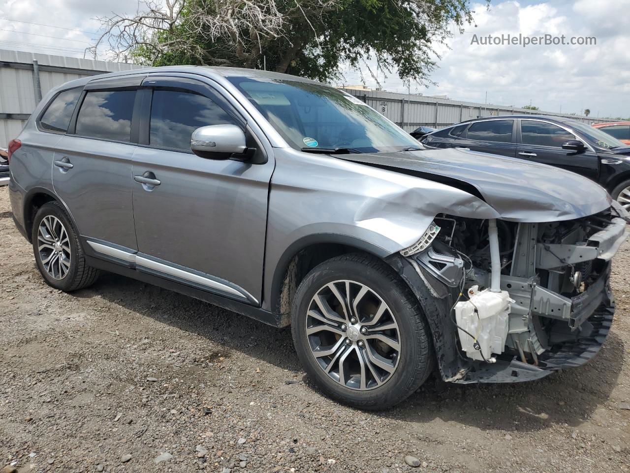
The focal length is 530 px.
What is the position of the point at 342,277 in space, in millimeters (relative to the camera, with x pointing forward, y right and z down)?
(2771, 143, 213)

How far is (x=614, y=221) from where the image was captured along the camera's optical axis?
3176 millimetres

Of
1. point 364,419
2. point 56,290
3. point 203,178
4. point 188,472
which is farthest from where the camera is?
point 56,290

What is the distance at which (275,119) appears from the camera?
128 inches

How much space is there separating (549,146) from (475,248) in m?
6.52

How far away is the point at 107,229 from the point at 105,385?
132 cm

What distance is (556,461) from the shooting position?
2.47 meters

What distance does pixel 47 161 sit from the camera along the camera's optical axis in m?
4.43

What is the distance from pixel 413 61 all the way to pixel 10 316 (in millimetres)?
17289

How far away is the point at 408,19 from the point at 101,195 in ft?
51.2

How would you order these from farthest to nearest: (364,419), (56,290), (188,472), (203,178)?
(56,290) → (203,178) → (364,419) → (188,472)

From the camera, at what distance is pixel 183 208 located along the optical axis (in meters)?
3.44

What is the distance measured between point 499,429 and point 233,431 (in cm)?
137

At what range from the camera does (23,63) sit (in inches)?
444

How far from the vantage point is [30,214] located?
4785 mm

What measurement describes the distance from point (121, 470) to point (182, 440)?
0.31 metres

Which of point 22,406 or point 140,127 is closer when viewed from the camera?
point 22,406

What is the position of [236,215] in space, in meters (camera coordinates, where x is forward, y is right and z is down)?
(3.17, -0.47, -0.13)

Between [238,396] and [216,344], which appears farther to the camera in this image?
[216,344]

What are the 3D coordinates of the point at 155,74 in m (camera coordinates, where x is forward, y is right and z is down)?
(3.81, -1.15, -1.17)

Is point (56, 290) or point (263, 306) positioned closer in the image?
point (263, 306)

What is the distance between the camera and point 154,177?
3.59 meters

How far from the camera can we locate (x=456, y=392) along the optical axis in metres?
3.10
